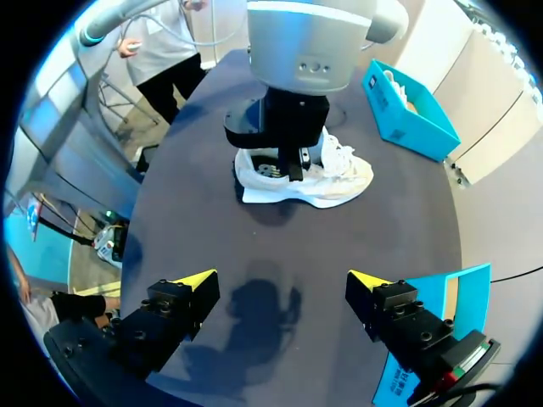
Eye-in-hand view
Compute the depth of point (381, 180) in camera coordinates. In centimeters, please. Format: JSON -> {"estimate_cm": 40.9}
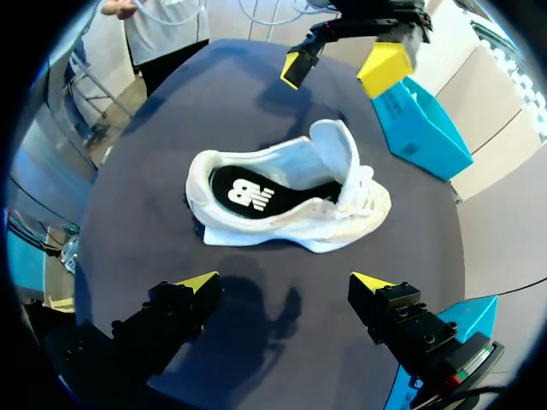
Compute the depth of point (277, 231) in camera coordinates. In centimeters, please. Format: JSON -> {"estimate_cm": 17.7}
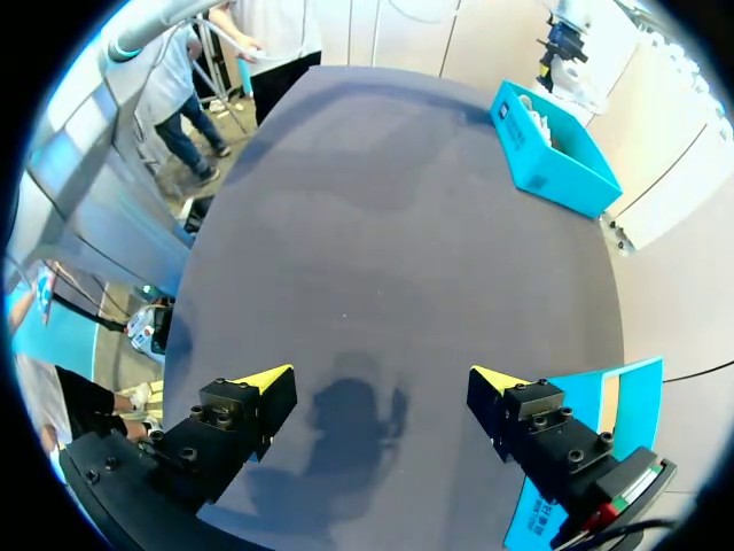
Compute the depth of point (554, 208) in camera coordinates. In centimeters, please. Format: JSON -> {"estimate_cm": 46.1}
